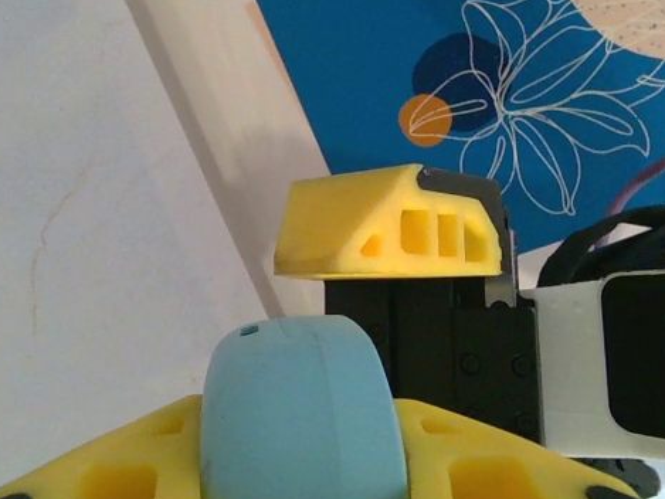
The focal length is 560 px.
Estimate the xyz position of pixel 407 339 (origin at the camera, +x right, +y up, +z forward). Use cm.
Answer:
(2.4, -2.9, 18.2)

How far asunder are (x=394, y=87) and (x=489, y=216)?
1.769 ft

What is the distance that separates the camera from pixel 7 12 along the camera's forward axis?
0.459 m

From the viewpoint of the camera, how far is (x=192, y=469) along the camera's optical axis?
0.219 ft

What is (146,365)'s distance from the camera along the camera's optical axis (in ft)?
1.567

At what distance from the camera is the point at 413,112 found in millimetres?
661

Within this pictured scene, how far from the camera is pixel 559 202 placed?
0.646m

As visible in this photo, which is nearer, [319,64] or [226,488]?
[226,488]

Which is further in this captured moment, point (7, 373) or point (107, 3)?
point (107, 3)

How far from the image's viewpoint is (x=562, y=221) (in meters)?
0.651

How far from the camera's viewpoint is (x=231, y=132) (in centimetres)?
72.6

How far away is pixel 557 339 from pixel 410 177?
75 mm

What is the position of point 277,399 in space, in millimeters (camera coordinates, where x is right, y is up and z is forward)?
(-7, -18, 68)

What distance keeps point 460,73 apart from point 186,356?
431mm

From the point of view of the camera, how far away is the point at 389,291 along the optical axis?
0.184m

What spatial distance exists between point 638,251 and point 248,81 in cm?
57.4

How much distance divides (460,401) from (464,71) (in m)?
0.537

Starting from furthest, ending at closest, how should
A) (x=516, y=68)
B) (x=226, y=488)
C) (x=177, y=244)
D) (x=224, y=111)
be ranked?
(x=224, y=111)
(x=516, y=68)
(x=177, y=244)
(x=226, y=488)

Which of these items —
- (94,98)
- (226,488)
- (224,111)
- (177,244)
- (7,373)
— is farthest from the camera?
(224,111)

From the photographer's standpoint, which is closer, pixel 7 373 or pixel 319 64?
pixel 7 373

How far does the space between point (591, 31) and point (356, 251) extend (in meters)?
0.596

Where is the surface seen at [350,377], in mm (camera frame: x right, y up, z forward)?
(2, -16, 72)

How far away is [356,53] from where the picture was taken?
2.167 feet
